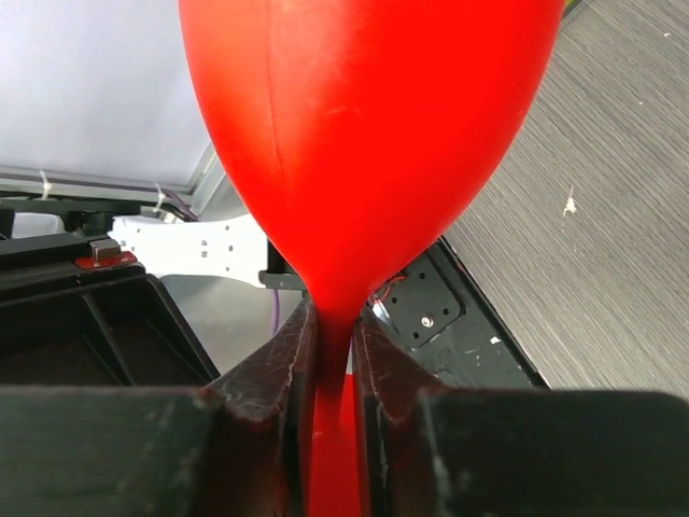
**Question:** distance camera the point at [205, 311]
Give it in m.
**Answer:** 0.689 m

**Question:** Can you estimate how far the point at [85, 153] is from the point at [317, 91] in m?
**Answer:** 0.614 m

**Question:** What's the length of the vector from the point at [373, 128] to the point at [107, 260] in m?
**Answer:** 0.121 m

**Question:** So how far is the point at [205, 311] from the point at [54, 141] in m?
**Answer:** 0.294 m

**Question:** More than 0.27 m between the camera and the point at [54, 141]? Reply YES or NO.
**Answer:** YES

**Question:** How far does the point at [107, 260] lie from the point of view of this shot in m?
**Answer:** 0.163 m

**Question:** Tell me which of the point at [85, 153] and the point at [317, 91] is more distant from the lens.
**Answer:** the point at [85, 153]

